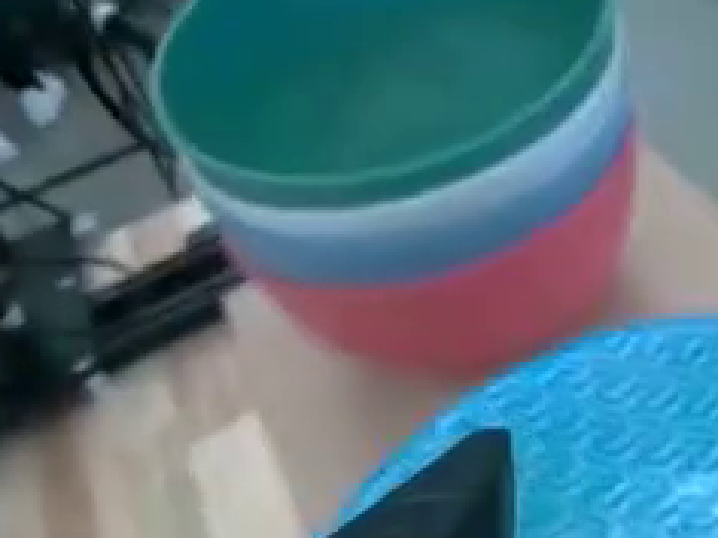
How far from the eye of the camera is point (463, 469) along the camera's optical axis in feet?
0.309

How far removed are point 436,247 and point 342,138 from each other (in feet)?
0.317

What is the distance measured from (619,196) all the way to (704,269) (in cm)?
8.0

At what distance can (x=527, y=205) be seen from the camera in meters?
0.291

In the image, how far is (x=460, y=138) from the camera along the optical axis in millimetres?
360

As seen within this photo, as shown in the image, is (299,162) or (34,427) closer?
(299,162)

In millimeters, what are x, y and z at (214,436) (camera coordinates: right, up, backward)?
(-82, -101, -623)

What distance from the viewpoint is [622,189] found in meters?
0.317

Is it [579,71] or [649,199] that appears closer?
[579,71]

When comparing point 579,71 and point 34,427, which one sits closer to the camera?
point 579,71

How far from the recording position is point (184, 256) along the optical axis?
75.9 centimetres

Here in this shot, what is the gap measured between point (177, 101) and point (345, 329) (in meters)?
0.092

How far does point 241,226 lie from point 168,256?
45.6 cm

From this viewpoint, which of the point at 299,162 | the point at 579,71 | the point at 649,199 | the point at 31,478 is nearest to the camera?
the point at 579,71

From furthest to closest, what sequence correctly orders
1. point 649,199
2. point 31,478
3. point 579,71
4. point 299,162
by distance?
point 31,478 → point 649,199 → point 299,162 → point 579,71

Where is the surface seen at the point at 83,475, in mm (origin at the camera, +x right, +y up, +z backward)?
(-158, -124, -636)

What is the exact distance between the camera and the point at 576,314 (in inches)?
13.14

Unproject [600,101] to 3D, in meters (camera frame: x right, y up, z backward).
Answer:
(0.073, 0.051, -0.294)

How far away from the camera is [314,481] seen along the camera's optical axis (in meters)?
0.557

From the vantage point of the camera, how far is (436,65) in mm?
376

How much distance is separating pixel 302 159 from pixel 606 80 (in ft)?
0.397

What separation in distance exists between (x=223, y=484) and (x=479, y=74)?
12.48 inches

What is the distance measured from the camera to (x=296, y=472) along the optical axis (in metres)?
0.569
